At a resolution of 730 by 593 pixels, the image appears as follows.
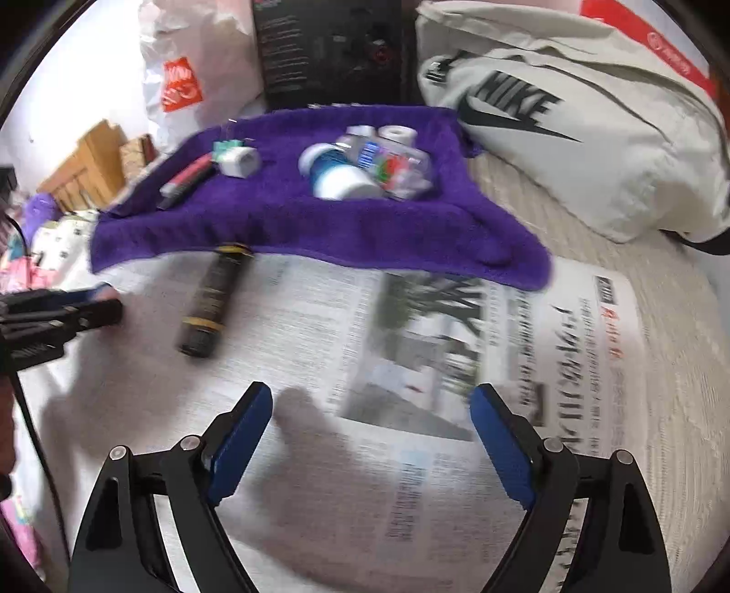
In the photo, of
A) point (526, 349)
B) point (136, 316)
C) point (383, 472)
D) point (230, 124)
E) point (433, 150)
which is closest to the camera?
point (383, 472)

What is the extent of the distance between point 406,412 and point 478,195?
12.1 cm

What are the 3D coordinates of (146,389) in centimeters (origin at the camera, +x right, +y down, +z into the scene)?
(-13.2, 4.6, 12.1)

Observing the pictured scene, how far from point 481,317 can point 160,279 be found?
0.732ft

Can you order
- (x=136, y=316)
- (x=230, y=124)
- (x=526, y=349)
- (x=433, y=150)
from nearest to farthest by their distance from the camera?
(x=526, y=349)
(x=136, y=316)
(x=433, y=150)
(x=230, y=124)

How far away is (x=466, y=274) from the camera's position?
0.154 meters

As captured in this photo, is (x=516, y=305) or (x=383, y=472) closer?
(x=383, y=472)

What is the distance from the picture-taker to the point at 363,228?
14.5cm

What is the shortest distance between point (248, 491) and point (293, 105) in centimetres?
45.1

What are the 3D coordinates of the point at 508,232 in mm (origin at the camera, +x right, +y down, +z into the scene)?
(72, -41, 132)

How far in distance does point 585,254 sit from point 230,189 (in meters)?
0.311

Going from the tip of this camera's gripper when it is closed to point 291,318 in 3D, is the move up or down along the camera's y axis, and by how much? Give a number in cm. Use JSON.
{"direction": "up", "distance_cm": 3.3}

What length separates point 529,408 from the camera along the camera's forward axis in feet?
0.362

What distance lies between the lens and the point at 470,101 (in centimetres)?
21.8

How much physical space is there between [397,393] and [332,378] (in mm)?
31

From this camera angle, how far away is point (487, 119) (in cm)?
21.4

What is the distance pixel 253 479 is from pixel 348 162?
189 millimetres

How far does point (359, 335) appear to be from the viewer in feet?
0.454

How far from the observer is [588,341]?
0.123 metres

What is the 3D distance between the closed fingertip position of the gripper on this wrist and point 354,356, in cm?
1.8

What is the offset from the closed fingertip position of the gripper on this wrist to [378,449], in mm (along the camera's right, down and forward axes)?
(2, 21, -22)

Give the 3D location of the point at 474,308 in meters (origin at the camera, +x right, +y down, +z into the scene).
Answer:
(0.055, -0.001, 0.143)

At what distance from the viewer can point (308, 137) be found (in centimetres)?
27.2

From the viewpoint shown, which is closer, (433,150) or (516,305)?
(516,305)

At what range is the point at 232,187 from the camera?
22.3 centimetres

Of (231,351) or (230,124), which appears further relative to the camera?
(230,124)

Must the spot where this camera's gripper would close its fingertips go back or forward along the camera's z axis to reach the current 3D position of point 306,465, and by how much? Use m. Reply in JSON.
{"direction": "back", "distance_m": 0.026}
